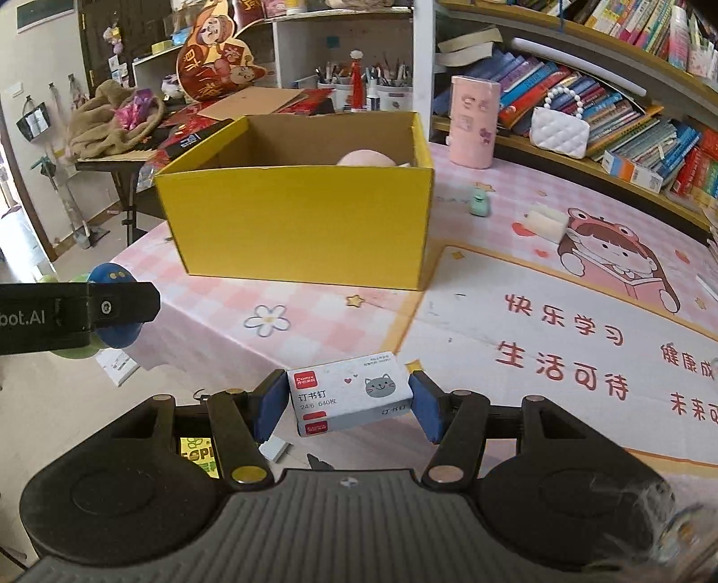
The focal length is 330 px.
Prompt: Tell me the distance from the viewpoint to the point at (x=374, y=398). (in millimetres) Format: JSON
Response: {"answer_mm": 122}

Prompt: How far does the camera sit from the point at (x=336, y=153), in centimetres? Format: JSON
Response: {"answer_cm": 42.9}

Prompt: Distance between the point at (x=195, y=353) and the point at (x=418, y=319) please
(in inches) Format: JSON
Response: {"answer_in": 8.8}

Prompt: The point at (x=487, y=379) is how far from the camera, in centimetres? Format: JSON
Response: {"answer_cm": 23.5}

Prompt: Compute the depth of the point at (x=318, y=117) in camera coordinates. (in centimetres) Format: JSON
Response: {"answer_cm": 39.8}

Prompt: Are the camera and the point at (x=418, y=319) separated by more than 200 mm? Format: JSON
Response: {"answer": true}

